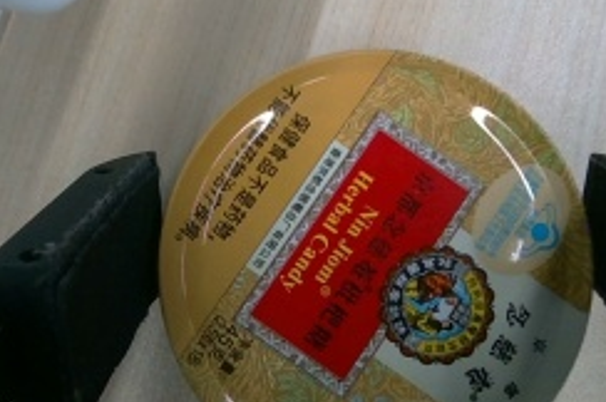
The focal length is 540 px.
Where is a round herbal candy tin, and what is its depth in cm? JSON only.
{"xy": [376, 241], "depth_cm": 8.7}
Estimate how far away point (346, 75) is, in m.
0.08
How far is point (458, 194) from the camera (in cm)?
8.8
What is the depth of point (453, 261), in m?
0.09
